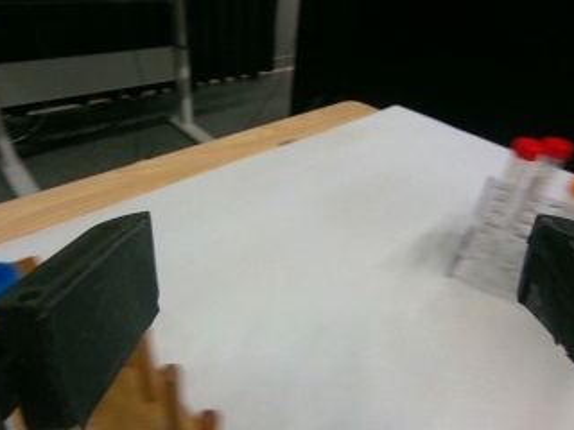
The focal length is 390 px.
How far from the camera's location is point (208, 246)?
36.3cm

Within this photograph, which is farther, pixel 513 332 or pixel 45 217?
pixel 45 217

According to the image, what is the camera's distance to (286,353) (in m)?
0.277

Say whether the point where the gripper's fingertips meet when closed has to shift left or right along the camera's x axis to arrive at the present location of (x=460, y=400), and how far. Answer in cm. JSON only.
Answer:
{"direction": "right", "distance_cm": 10.3}

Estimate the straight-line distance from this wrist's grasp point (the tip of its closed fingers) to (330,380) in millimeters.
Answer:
183

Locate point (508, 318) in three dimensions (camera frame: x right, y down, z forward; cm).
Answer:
(18.6, 8.7, 31.9)

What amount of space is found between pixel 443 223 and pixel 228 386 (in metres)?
0.289

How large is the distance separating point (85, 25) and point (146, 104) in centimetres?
48.9

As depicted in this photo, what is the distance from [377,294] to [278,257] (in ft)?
0.308

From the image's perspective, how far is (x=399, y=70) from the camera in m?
1.242

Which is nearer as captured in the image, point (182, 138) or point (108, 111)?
point (182, 138)

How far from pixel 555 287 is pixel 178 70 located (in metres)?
1.857

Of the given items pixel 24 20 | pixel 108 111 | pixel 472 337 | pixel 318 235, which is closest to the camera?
pixel 472 337

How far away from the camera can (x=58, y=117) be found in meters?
1.948

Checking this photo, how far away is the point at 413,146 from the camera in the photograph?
1.895 feet

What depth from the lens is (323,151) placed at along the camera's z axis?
538 mm

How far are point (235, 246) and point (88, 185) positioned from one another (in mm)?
215

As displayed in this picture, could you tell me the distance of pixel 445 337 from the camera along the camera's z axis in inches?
11.75

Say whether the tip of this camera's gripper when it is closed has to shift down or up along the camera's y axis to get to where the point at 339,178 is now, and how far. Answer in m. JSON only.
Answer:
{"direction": "up", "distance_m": 0.053}

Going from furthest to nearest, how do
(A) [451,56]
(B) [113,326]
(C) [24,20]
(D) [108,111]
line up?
1. (D) [108,111]
2. (C) [24,20]
3. (A) [451,56]
4. (B) [113,326]

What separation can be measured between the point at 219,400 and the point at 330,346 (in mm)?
86

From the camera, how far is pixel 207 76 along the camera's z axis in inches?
94.00

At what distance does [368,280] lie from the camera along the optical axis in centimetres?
34.3

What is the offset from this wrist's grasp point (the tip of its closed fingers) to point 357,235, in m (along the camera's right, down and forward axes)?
(0.058, 0.013, 0.281)

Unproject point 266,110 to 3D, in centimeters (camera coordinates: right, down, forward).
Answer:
(-11.5, -59.9, 223.2)

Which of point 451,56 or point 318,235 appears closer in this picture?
point 318,235

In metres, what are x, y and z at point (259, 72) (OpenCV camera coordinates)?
(-0.185, -0.966, 2.646)
